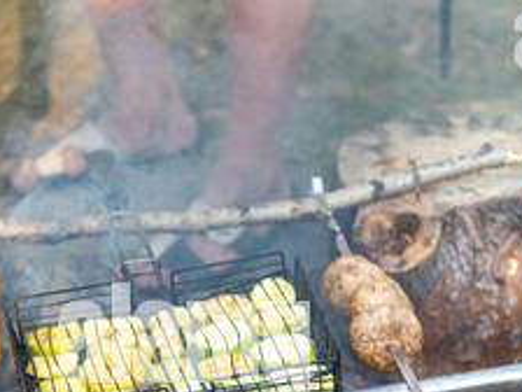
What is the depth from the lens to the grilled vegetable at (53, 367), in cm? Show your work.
Opposite edges: (27, 369), (78, 363)
True span across the line of sight ≈ 17.0 cm
Span in the image = √((78 - 27)² + (369 - 363)²) = 51 px
Focal length ≈ 1270 px
Distance from the camera = focal length · true span / span in the image = 1270 · 17.0 / 51 = 423.3 cm
